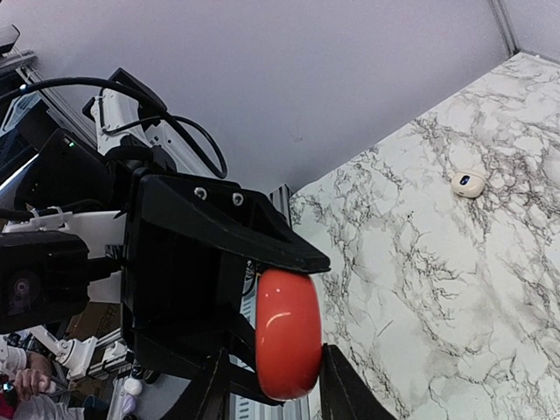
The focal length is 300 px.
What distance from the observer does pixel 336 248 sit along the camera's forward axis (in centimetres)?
50.2

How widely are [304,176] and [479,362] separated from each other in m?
0.591

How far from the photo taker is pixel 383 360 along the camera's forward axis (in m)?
0.314

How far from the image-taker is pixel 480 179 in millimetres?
365

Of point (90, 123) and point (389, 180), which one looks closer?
point (389, 180)

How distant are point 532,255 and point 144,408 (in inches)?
28.70

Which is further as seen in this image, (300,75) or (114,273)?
(300,75)

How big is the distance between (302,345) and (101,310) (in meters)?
2.827

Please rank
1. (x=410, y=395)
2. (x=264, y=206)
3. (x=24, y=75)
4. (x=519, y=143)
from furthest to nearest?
(x=24, y=75)
(x=519, y=143)
(x=410, y=395)
(x=264, y=206)

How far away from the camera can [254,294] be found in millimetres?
555

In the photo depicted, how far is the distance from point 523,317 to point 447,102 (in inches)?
19.50

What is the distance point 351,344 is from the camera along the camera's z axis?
359 mm

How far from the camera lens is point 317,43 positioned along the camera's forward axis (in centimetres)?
57.8

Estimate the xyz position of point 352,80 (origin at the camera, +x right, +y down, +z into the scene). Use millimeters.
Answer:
(179, -288, 623)

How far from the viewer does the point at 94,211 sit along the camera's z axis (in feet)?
0.578

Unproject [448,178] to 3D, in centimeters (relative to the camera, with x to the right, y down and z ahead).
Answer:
(28.7, -4.9, 43.5)

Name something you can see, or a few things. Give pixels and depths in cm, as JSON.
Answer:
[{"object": "charging case", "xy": [468, 185], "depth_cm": 37.3}]

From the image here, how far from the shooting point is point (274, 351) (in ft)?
0.284
